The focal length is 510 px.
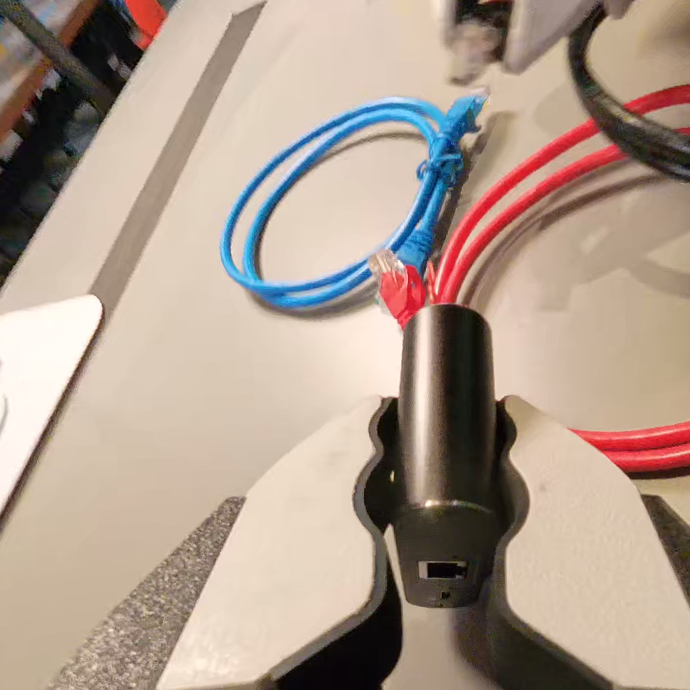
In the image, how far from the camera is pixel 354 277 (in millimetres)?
247

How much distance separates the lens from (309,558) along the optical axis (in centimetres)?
7.8

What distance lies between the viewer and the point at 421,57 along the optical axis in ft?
1.138

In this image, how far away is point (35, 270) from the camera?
510 millimetres

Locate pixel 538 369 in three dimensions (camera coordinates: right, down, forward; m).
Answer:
(0.071, 0.010, 0.176)

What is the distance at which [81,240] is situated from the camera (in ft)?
1.620

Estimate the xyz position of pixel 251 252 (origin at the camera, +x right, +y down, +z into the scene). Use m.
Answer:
(-0.047, -0.046, 0.320)

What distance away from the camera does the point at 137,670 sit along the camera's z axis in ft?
0.209

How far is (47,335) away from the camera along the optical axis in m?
0.415

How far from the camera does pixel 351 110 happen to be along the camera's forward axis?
0.330 metres

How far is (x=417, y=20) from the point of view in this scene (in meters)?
0.375

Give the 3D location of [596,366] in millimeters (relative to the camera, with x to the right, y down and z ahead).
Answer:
(86, 8, 163)
